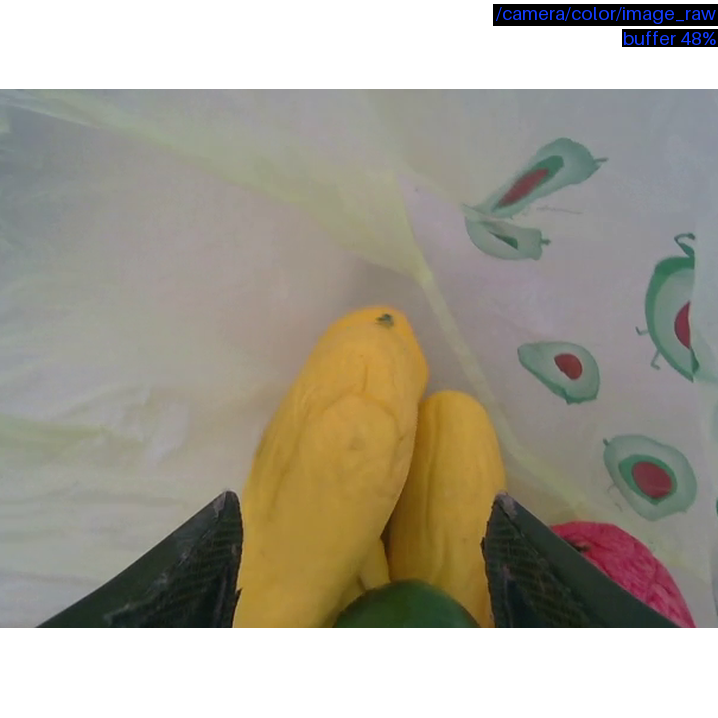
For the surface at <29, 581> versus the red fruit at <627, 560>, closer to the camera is the red fruit at <627, 560>.
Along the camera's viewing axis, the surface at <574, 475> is 26.8 centimetres out.
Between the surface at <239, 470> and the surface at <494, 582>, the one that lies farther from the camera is the surface at <239, 470>.
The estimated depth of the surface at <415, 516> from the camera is 19.6 centimetres.
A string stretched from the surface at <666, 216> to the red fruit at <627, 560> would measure 31.3 centimetres.
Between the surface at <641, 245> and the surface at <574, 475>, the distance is 20.0 centimetres.
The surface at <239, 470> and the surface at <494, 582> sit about 17.1 centimetres from each other.
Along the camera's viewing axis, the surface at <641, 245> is 35.5 centimetres out.
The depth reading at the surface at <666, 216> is 37.1 centimetres.
